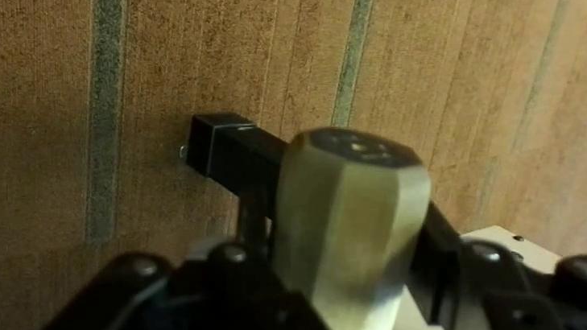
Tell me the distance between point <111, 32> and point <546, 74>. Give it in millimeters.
1532 millimeters
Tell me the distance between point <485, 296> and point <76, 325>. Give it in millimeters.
72 millimeters
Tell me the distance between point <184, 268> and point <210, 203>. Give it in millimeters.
1096 millimeters
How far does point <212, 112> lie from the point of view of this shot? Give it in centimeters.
113.7 centimeters
